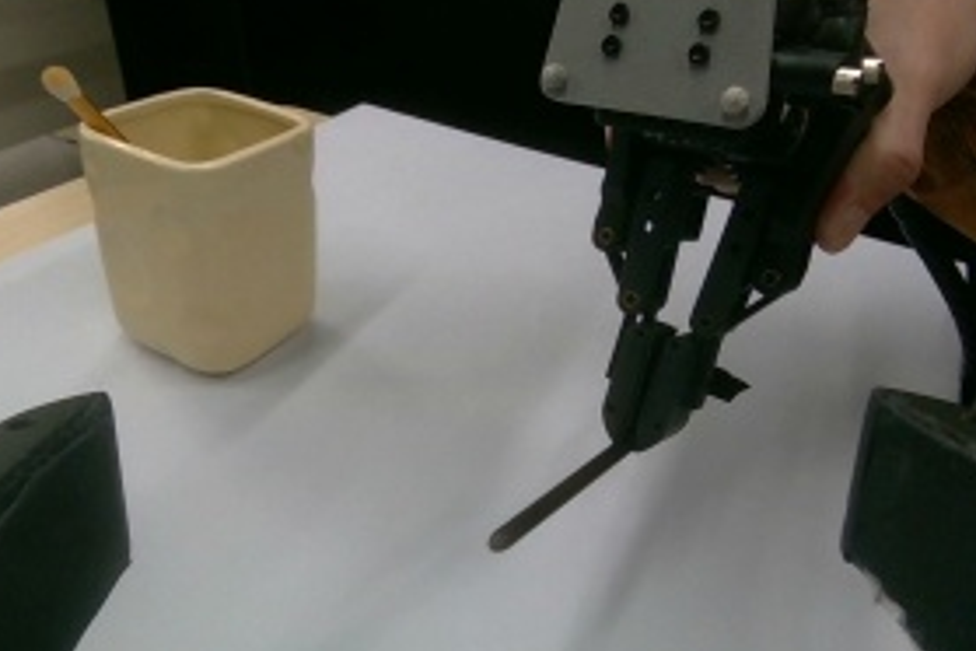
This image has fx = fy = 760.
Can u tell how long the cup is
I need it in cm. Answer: 14 cm
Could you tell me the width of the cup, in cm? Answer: 10 cm
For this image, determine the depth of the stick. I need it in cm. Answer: 31 cm
